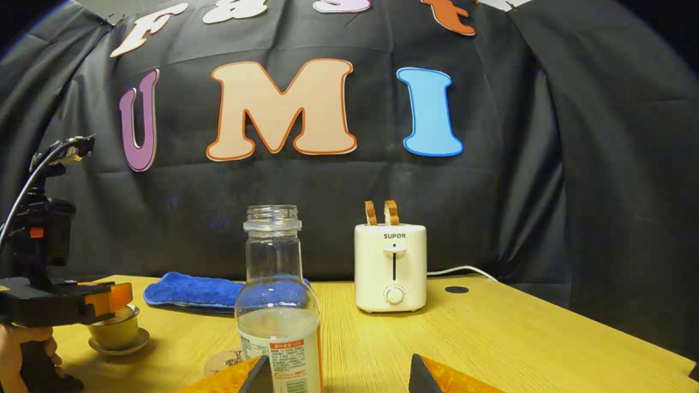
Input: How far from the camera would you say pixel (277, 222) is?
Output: 183 millimetres.
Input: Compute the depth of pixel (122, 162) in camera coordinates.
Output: 628 millimetres.
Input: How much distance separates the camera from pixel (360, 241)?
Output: 488 millimetres.
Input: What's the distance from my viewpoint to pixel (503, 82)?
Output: 751 millimetres.
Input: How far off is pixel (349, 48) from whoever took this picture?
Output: 720 millimetres.
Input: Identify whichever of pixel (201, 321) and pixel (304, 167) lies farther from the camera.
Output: Pixel (304, 167).
